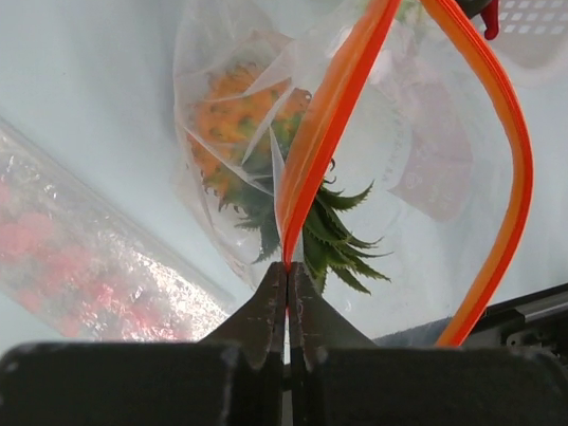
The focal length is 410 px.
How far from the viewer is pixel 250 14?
33.6 centimetres

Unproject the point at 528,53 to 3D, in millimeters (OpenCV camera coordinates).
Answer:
(188, -123, 309)

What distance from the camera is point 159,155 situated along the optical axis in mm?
355

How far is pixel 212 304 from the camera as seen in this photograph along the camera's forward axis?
0.408m

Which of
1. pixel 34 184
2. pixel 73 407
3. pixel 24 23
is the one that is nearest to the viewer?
pixel 73 407

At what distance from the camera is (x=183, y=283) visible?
0.394 m

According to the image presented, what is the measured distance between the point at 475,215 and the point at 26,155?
43.5 cm

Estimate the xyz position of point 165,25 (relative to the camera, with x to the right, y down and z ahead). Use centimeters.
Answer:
(-9.4, -14.8, 32.5)

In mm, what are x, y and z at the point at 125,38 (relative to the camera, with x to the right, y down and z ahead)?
(-124, -137, 322)

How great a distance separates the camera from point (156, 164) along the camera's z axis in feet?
1.168

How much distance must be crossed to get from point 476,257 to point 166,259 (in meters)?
0.340

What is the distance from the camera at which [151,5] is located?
0.319 meters

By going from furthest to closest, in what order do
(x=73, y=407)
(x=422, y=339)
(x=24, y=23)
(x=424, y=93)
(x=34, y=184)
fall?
(x=422, y=339) → (x=424, y=93) → (x=34, y=184) → (x=24, y=23) → (x=73, y=407)

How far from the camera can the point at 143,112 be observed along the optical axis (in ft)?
1.120

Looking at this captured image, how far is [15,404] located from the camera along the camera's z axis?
3.0 centimetres

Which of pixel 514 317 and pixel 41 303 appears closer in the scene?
pixel 41 303

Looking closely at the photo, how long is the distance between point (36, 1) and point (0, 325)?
0.276 m

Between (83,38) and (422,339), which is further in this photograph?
(422,339)

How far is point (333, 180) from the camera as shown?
395mm

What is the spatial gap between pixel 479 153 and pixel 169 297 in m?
0.346

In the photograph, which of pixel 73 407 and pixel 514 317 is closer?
pixel 73 407

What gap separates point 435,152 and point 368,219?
94 millimetres

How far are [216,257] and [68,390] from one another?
368 millimetres
